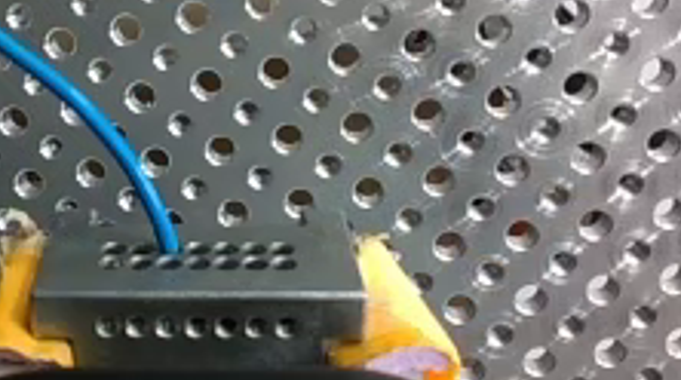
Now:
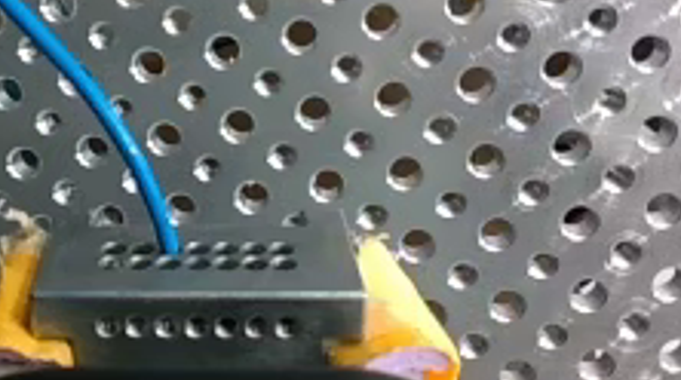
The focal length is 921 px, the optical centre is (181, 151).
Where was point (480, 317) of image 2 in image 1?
hidden
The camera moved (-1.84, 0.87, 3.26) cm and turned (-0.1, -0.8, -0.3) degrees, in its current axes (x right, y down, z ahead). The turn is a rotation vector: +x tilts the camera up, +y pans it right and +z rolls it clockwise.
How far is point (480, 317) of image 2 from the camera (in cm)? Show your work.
Same point in image 1: hidden, so can't triangulate
Depth by eye ≈ 24.4 cm
